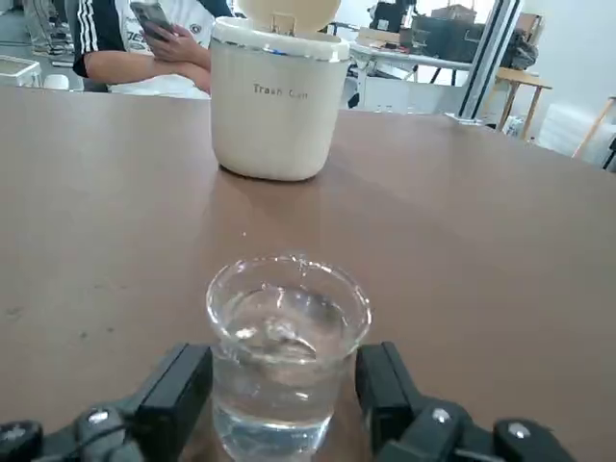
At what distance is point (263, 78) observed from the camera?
322 mm

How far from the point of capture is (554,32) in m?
3.14

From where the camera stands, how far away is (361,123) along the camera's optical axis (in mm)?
648

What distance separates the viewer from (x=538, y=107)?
3230mm

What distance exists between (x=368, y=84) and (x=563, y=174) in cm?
213.2

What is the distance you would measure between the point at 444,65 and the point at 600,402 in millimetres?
2558

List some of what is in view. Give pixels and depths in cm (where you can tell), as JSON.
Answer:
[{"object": "measuring cup", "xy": [287, 352]}, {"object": "lidded bin", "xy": [277, 92], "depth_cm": 32.8}]

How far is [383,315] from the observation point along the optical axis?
240 mm

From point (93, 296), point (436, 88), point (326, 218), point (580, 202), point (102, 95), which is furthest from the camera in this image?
point (436, 88)

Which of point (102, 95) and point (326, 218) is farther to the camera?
point (102, 95)

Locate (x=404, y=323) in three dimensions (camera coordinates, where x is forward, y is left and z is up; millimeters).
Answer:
(236, -59, -56)

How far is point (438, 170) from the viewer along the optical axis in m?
0.50

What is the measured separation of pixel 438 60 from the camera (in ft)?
7.68

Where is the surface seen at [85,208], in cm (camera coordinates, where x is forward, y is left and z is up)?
(29.2, 17.9, 2.1)

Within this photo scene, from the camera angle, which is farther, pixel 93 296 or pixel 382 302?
pixel 382 302

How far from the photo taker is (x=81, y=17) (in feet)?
3.40

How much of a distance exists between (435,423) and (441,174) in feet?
1.44
